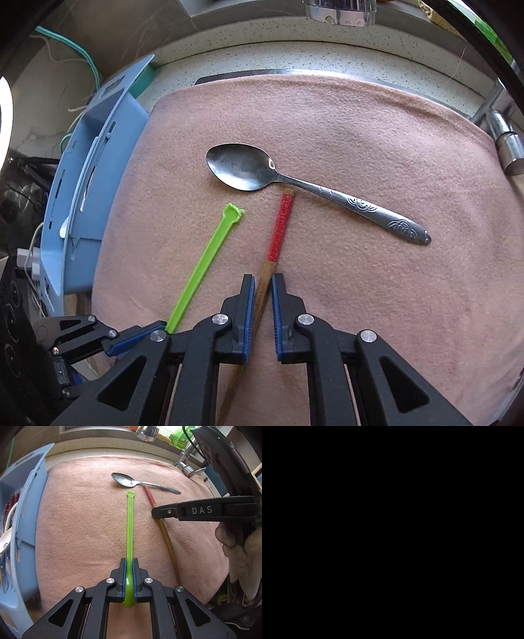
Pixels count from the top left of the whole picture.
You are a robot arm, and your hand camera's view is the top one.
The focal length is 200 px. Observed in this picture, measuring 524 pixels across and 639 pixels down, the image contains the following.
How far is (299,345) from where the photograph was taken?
0.069 m

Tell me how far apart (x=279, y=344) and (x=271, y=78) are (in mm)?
202

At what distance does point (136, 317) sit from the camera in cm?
14.6

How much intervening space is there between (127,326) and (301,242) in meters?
0.178

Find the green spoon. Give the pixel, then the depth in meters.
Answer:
[209,252], 0.138 meters

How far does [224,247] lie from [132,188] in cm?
12.4

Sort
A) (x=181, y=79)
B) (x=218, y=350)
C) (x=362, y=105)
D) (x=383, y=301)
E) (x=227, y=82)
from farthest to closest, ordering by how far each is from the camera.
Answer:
(x=181, y=79) > (x=227, y=82) > (x=362, y=105) > (x=383, y=301) > (x=218, y=350)

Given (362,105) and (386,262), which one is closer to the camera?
(386,262)

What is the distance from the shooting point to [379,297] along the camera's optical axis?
0.340 ft

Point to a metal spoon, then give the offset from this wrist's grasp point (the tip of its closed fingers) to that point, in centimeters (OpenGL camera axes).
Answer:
(242, 167), offset (-1.6, 7.9, -0.8)

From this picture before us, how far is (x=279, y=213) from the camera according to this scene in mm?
129

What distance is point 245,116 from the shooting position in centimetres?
15.3

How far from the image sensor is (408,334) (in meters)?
0.092

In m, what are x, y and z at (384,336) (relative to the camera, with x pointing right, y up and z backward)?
(0.076, -0.068, -0.097)

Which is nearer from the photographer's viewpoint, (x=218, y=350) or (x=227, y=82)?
(x=218, y=350)

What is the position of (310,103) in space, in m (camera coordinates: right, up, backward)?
(0.038, 0.102, -0.141)

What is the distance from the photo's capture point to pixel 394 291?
10.1 cm

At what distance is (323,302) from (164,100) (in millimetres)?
269

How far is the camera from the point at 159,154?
171 mm

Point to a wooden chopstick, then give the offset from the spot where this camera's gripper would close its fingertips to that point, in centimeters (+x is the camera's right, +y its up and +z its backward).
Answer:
[280,226], offset (1.0, 3.7, 0.2)
